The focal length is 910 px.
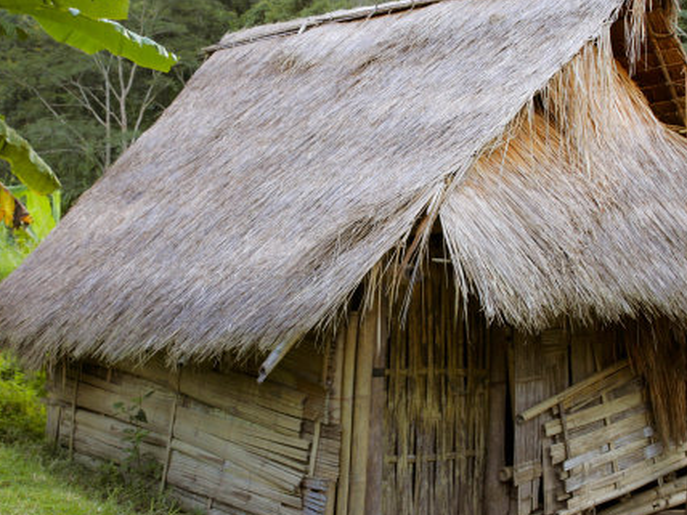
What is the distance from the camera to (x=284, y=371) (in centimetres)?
565

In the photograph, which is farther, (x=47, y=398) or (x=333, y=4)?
(x=333, y=4)

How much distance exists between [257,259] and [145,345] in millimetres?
898

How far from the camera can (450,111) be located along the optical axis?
19.6 ft

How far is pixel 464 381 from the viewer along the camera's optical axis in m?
5.91

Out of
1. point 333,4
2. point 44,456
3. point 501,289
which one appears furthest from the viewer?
point 333,4

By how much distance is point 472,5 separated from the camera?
758cm

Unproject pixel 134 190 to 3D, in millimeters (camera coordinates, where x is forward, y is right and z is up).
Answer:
(8076, -1828, 591)

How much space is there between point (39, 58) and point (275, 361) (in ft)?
64.9

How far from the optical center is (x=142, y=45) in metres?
6.43

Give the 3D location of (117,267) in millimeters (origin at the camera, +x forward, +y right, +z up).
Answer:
(6796, -1653, -70)

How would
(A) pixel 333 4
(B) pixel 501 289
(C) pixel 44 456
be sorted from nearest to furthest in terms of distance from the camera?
1. (B) pixel 501 289
2. (C) pixel 44 456
3. (A) pixel 333 4

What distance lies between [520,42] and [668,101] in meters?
1.67

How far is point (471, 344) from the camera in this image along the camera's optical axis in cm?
591

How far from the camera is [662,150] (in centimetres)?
659

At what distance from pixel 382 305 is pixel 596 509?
259 cm

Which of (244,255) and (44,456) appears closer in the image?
(244,255)

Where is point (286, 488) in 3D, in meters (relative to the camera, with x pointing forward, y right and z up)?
(5.59, -0.35, -1.41)

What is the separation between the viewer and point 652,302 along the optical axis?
5415mm

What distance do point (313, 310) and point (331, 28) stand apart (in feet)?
16.0

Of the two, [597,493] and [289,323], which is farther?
[597,493]

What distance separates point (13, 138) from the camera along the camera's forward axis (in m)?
6.20

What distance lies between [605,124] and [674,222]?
0.83 meters
